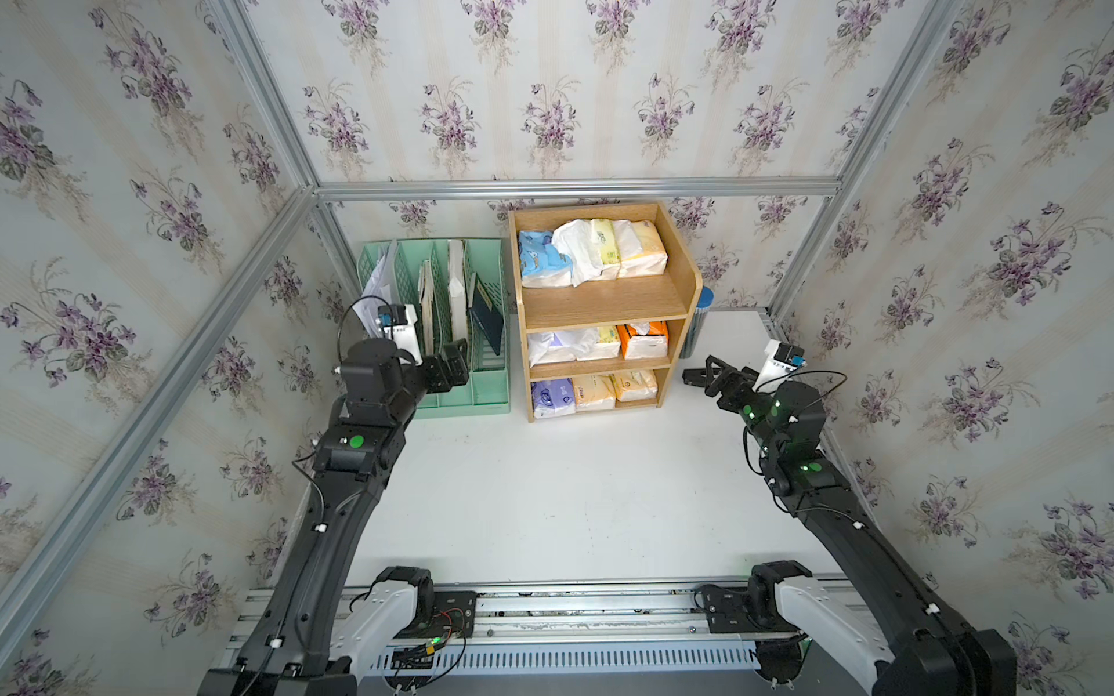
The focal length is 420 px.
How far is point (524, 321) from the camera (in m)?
0.737
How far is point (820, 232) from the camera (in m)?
1.042
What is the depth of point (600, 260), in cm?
79.3
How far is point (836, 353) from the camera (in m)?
1.042
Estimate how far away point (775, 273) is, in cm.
118.8
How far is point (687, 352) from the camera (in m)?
1.112
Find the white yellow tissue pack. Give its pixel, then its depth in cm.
(598, 342), 86.5 cm
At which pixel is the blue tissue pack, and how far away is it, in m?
(543, 265), 0.792 m
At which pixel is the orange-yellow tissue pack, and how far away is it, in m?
(642, 250), 0.812 m
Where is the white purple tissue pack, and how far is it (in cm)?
(545, 347), 84.7 cm
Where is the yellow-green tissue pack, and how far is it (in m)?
(592, 246), 0.817 m
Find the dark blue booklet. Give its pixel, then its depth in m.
(484, 310), 1.103 m
